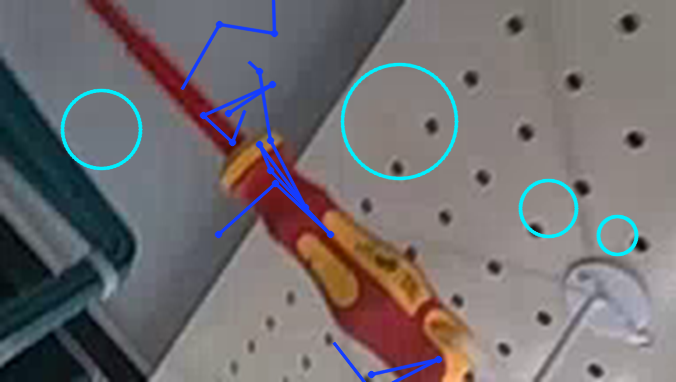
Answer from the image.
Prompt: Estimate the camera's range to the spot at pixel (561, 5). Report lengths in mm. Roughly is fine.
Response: 250mm

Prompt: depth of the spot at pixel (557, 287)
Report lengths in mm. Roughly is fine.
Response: 302mm

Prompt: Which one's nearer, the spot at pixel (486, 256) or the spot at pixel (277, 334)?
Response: the spot at pixel (486, 256)

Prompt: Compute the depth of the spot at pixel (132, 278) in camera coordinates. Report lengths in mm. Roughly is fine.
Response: 559mm

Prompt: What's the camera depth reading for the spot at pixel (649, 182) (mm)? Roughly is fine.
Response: 258mm

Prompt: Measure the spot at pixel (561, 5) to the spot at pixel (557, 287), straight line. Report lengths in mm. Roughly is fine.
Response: 114mm

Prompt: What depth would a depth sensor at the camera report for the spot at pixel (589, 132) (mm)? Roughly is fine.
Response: 264mm

